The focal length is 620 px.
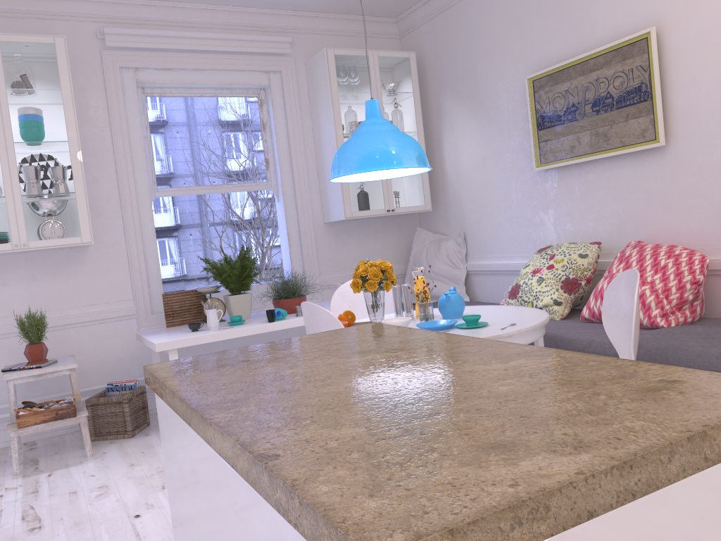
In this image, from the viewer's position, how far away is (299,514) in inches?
25.4

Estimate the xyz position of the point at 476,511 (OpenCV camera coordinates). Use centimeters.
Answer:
(10, 22, 56)

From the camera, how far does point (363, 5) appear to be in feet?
16.5

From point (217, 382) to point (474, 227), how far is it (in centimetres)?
393

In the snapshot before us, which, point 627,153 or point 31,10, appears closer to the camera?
point 627,153

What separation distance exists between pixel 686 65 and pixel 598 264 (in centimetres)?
122

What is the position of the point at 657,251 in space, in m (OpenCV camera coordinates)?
(1.54, -0.10, 3.24)

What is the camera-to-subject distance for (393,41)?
5.48 m

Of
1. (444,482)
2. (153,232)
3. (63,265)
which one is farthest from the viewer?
(153,232)

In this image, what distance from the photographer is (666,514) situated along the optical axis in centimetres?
67

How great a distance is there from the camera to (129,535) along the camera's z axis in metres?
2.53

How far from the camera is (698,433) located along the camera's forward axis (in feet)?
2.27

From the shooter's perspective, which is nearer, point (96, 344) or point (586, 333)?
point (586, 333)

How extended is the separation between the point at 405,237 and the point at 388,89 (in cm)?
128

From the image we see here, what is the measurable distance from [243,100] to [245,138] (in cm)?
30

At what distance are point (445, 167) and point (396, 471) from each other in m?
4.67

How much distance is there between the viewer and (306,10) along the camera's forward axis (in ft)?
16.4

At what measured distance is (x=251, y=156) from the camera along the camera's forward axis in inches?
198

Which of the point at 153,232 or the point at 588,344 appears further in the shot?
the point at 153,232

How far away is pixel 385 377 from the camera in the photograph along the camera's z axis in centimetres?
111

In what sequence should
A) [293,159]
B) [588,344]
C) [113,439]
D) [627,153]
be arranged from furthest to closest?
[293,159] → [113,439] → [627,153] → [588,344]

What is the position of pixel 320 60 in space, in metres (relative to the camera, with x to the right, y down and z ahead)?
(-0.31, -1.63, 4.85)

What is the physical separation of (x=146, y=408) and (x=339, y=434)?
366cm
